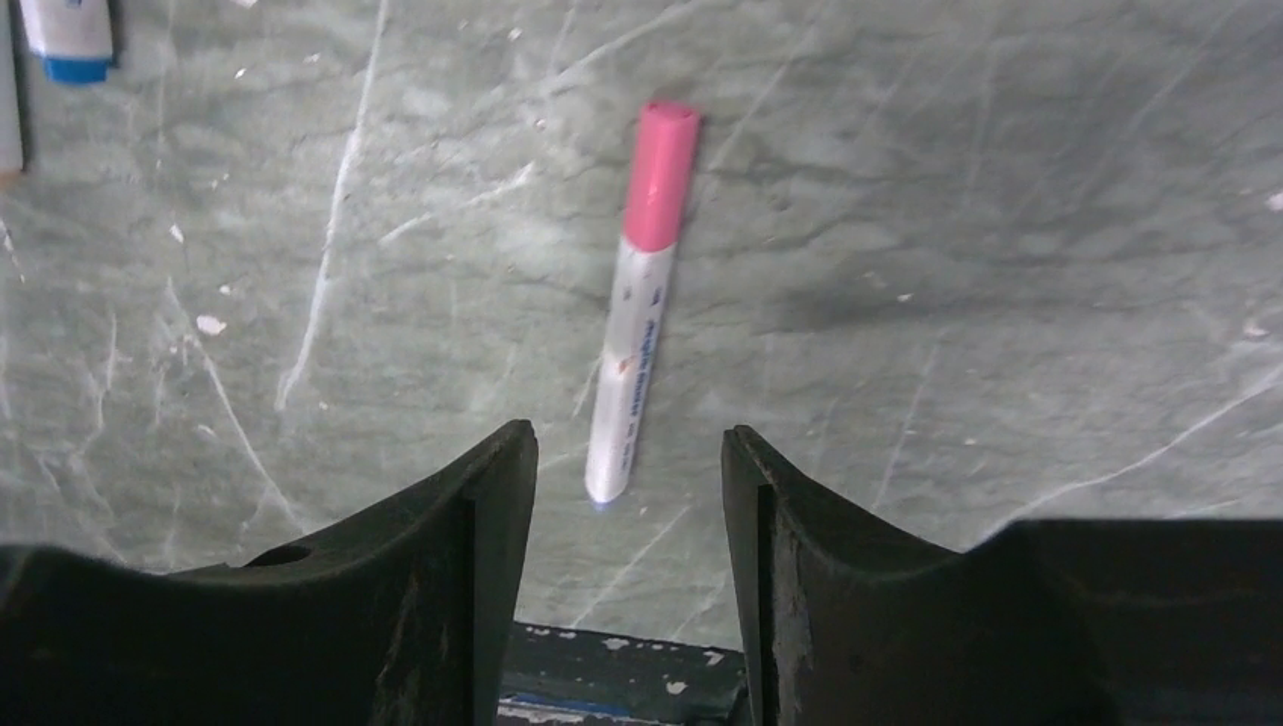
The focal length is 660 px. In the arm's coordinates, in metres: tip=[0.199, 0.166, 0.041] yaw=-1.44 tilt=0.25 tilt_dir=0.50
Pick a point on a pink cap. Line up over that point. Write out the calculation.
Pink cap: pixel (663, 174)
Where the gripper would land: (642, 364)
Error right in the image ≈ 0.005 m
Error up in the image ≈ 0.053 m
Image right, in the arm's axes = (cos(yaw), sin(yaw)) = (cos(-1.44), sin(-1.44)) = (0.130, -0.991)
Image up, in the arm's axes = (-sin(yaw), cos(yaw)) = (0.991, 0.130)
Move = error right · image right + error up · image up = 0.005 · (0.130, -0.991) + 0.053 · (0.991, 0.130) = (0.053, 0.002) m
New position = tip + move = (0.199, 0.166) + (0.053, 0.002) = (0.252, 0.168) m
Distance to move = √(0.053² + 0.002²) = 0.053 m
Lined up already (within 0.02 m)? 0.053 ≥ 0.02, so no
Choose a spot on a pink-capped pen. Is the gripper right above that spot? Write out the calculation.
Pink-capped pen: pixel (640, 348)
Where the gripper would land: (642, 364)
Error right in the image ≈ 0.000 m
Error up in the image ≈ 0.004 m
Image right, in the arm's axes = (cos(yaw), sin(yaw)) = (cos(-1.44), sin(-1.44)) = (0.130, -0.991)
Image up, in the arm's axes = (-sin(yaw), cos(yaw)) = (0.991, 0.130)
Move = error right · image right + error up · image up = 0.000 · (0.130, -0.991) + 0.004 · (0.991, 0.130) = (0.004, 0.001) m
New position = tip + move = (0.199, 0.166) + (0.004, 0.001) = (0.203, 0.167) m
Distance to move = √(0.004² + 0.001²) = 0.004 m
Lined up (within 0.02 m)? 0.004 < 0.02, so yes
